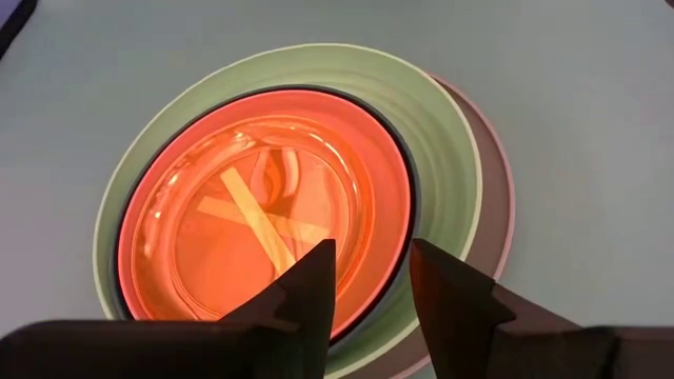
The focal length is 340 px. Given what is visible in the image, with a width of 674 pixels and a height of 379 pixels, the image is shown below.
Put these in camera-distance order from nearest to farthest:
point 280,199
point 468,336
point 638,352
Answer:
point 638,352 → point 468,336 → point 280,199

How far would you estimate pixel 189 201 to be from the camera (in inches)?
9.23

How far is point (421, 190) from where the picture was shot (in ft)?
0.690

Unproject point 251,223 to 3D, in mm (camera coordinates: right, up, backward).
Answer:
(-59, -20, -227)

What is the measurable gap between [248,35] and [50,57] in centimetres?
27.4

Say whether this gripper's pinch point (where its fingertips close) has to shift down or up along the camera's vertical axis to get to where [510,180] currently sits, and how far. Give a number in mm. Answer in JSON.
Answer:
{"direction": "up", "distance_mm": 27}

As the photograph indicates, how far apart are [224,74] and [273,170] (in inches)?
3.93

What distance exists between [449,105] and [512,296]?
7.23 inches

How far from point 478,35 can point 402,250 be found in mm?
231

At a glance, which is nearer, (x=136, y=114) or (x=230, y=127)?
(x=230, y=127)

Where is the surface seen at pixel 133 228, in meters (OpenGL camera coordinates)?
(-0.134, -0.023, -0.220)

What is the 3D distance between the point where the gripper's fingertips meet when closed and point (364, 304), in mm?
68

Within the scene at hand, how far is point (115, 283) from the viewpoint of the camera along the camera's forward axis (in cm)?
20.2

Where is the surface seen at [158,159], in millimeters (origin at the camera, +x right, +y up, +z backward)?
(-126, 24, -236)

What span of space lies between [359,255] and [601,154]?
17.7 centimetres

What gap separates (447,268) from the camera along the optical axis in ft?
0.269

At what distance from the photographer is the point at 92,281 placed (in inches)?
9.77

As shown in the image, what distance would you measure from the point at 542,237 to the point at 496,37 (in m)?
0.189

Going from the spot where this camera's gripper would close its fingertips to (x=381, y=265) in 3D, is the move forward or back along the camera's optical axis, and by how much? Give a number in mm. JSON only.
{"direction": "forward", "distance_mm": 68}

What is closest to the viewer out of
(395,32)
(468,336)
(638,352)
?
(638,352)

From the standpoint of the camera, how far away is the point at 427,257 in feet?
0.296

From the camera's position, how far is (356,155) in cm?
22.4

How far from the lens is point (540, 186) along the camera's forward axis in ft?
0.723

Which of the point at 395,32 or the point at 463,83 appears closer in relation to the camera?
the point at 463,83

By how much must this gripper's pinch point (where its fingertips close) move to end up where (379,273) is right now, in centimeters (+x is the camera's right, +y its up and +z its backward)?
(1.0, -2.2, -6.6)

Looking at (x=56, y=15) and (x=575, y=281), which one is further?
(x=56, y=15)

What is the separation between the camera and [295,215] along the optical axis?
0.224 meters
